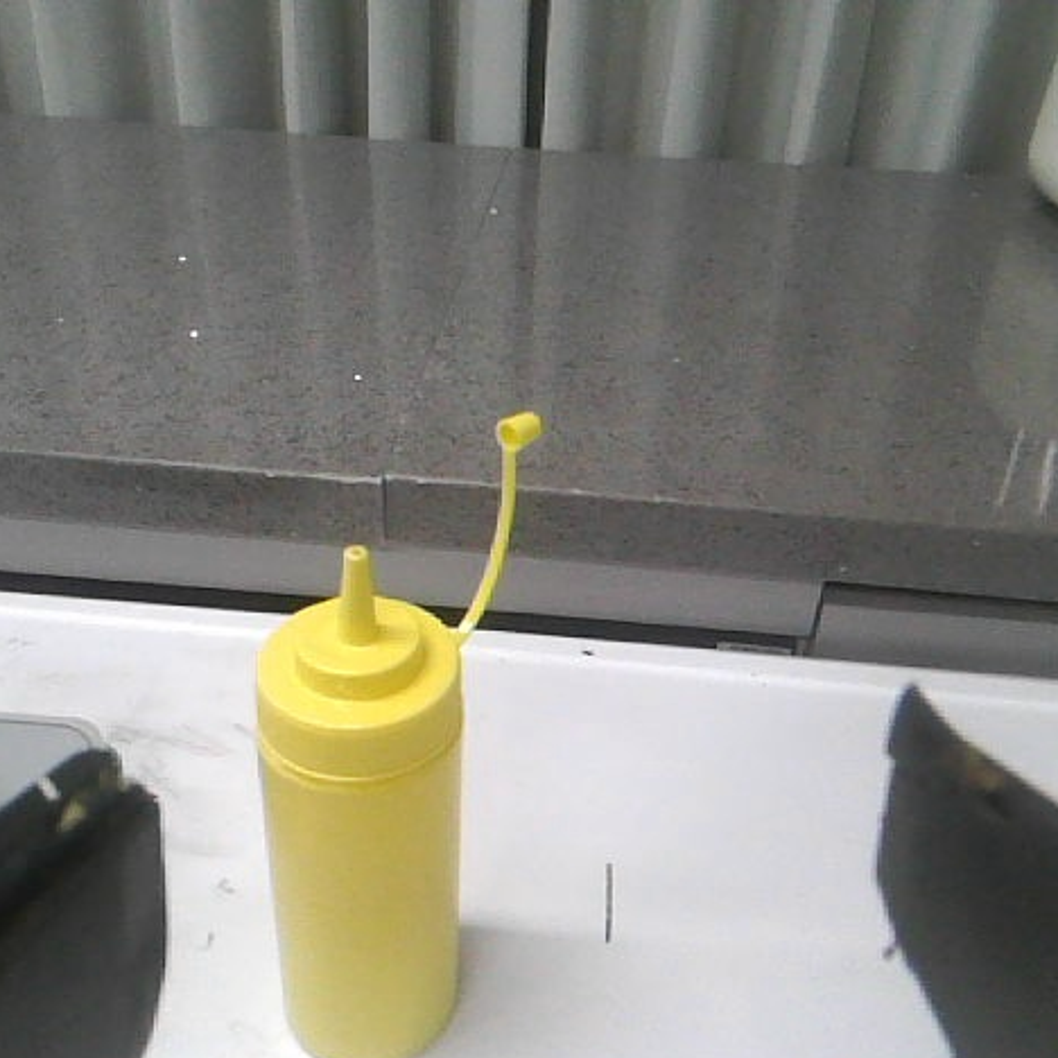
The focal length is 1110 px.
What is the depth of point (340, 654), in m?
0.315
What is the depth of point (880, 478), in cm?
56.7
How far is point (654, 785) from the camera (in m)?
0.510
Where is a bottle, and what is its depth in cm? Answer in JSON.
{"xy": [358, 672], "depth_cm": 31.0}
